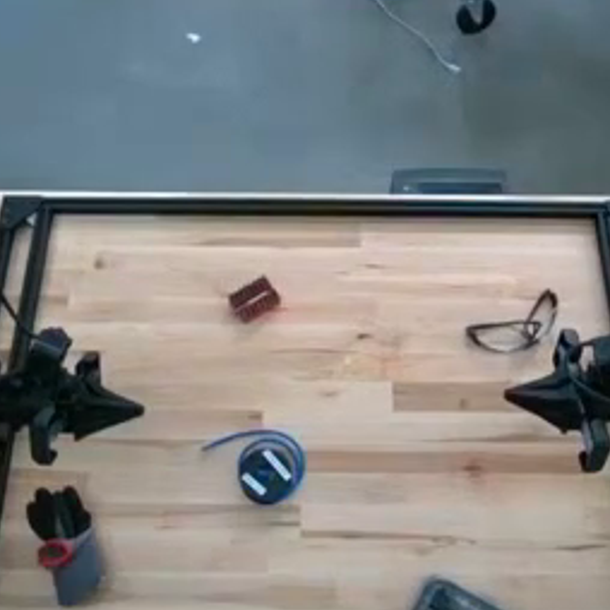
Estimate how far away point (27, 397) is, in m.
0.855
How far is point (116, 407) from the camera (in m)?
0.868
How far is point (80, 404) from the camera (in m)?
0.855
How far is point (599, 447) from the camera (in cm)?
80.2
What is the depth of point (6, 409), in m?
0.855
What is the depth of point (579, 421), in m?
0.858
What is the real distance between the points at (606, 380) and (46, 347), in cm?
61.0
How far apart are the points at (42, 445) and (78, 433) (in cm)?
6.8
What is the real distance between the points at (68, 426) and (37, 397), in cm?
4.7
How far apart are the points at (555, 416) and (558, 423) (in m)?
0.010
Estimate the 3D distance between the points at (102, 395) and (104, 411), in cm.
2.3
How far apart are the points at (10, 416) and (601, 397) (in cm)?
65.9
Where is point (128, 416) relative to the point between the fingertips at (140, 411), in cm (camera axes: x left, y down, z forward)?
1.3, 0.5, -0.5
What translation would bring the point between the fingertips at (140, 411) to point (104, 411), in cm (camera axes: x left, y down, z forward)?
3.8, -0.2, -1.4
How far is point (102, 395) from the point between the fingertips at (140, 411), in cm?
4.8
